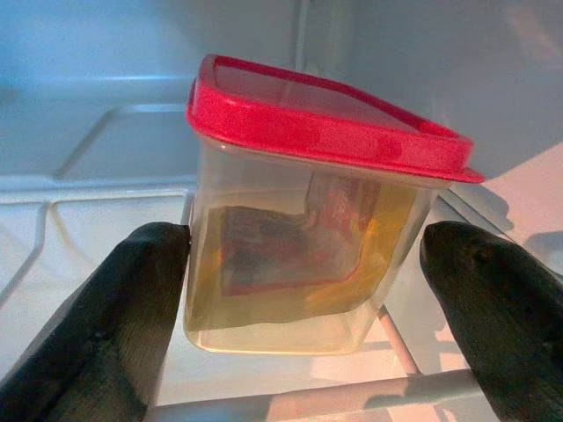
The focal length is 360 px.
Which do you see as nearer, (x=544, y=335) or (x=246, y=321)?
(x=544, y=335)

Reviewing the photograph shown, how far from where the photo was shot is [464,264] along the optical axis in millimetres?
81

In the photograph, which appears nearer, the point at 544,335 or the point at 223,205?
the point at 544,335

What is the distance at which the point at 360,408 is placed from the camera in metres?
0.075

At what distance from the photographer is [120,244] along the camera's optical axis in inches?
3.12

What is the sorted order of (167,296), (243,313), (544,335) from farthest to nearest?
(243,313)
(167,296)
(544,335)

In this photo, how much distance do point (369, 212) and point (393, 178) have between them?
0.011 metres

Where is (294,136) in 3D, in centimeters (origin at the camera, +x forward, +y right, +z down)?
(6.9, 0.2, -1.3)

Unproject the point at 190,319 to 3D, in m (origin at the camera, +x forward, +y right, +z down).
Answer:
(0.100, -0.026, 0.032)

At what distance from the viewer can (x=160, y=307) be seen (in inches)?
3.03

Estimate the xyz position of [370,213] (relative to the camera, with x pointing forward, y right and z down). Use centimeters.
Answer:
(8.9, 2.2, 0.2)

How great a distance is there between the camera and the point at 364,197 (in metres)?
0.085

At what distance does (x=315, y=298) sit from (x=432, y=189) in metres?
0.045

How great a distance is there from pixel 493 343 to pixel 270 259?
5.5cm

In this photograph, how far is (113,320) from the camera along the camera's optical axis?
0.060 meters

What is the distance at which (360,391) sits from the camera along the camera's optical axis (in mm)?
79

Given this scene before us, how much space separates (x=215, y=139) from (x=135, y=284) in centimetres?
3.2

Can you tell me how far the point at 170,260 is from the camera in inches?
3.33

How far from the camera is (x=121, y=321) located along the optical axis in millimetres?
61

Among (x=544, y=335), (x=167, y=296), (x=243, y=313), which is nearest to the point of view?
(x=544, y=335)

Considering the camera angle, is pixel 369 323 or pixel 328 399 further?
pixel 369 323
